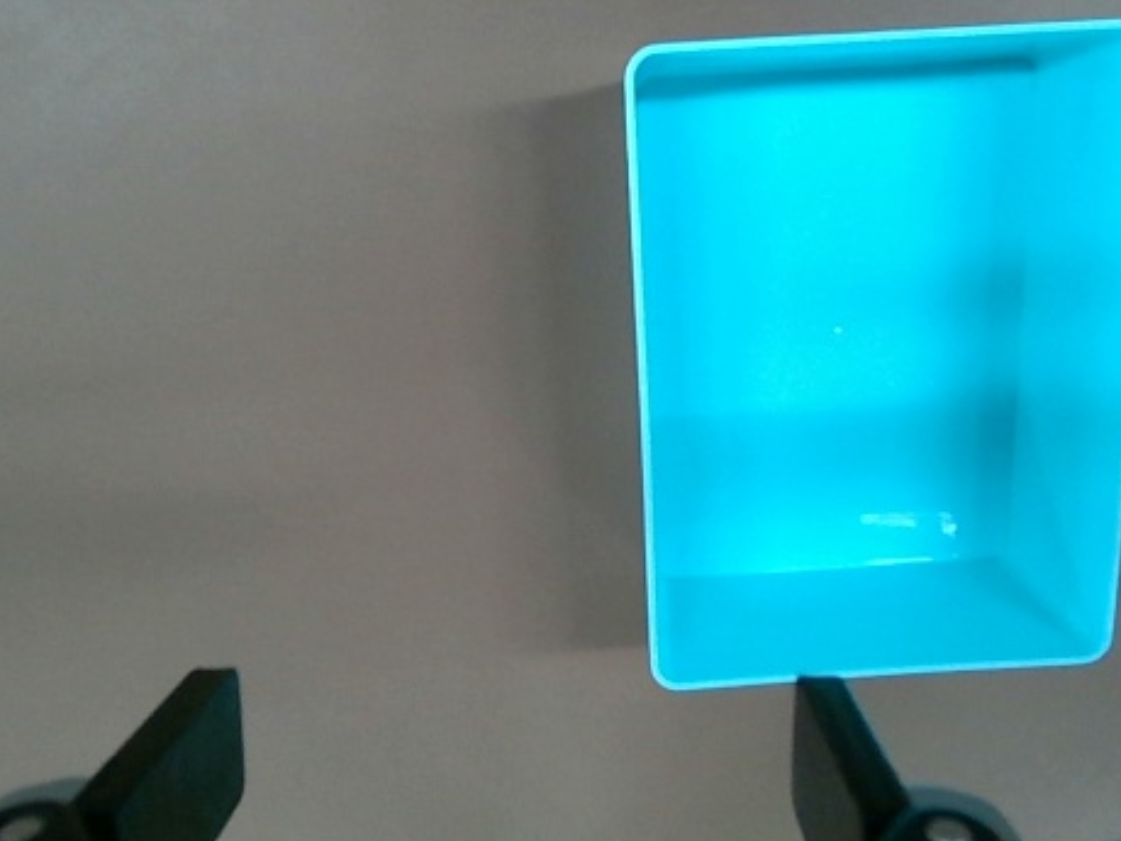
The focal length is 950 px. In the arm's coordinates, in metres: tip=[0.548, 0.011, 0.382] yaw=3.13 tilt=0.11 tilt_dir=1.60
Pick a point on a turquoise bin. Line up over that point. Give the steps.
Turquoise bin: pixel (893, 225)
Where the gripper would land: (558, 328)
Offset right in the image: about 0.170 m
Offset up in the image: about 0.050 m
Image right, in the arm's axes = (cos(yaw), sin(yaw)) = (cos(3.13), sin(3.13)) = (-1.000, 0.012)
Image up, in the arm's axes = (-sin(yaw), cos(yaw)) = (-0.012, -1.000)
Move = offset right * image right + offset up * image up = 0.170 * (-1.000, 0.012) + 0.050 * (-0.012, -1.000) = (-0.171, -0.048) m
Target = tip + move = (0.548, 0.011) + (-0.171, -0.048) = (0.377, -0.037) m
Distance to move = sqrt((-0.171)^2 + (-0.048)^2) = 0.178 m
Already lined up (within 0.02 m)? 0.178 >= 0.02, so no
